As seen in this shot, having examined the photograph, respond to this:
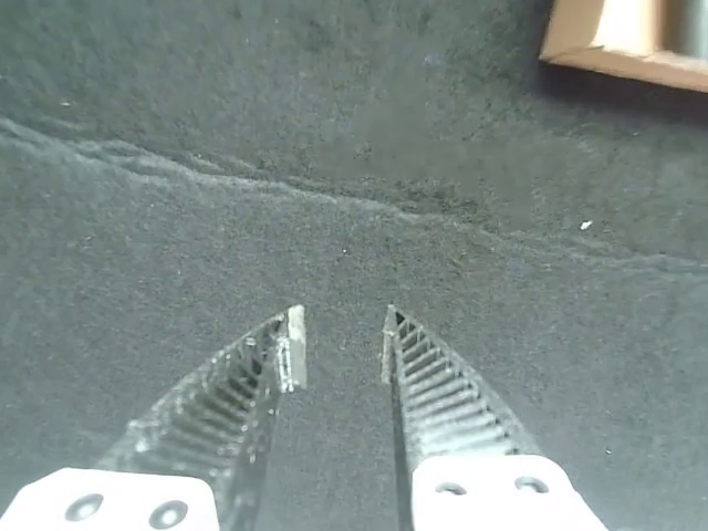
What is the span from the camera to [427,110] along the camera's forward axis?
0.634 feet

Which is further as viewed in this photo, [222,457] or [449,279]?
[449,279]

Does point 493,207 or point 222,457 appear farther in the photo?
point 493,207

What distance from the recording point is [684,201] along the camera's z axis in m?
0.21

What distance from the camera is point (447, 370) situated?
107mm

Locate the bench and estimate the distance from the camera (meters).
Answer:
(332, 166), 0.196 meters

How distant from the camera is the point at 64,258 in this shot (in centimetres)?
19.9

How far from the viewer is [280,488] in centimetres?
23.2

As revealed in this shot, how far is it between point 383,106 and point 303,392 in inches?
4.91

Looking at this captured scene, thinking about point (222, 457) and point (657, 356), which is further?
point (657, 356)

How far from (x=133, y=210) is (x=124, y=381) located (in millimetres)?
74

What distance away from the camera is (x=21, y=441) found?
219 mm

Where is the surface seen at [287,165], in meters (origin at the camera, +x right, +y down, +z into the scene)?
(-0.022, -0.036, 0.195)

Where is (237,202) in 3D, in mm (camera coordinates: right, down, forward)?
(-42, -22, 197)

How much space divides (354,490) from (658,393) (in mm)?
145

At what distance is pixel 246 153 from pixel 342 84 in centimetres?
4.5

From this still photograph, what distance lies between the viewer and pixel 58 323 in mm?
206

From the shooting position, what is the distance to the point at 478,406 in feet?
0.31
